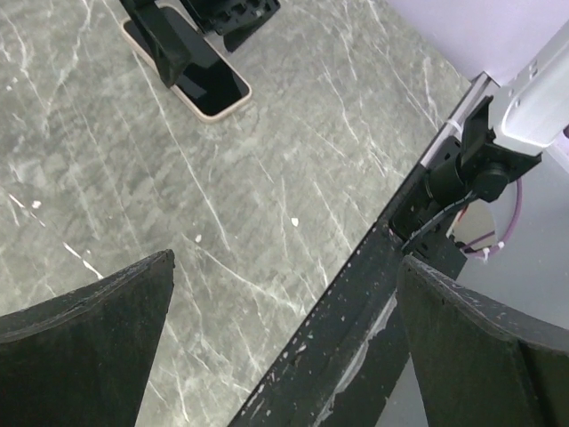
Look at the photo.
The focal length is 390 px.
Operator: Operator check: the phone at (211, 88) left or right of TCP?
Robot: Left.
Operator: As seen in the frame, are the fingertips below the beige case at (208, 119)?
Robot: Yes.
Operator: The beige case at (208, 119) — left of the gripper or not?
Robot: Yes.
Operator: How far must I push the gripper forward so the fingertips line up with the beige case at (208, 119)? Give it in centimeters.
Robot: 26.8 centimeters.
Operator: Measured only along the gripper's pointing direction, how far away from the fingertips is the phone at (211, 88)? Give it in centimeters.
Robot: 30.2 centimeters.
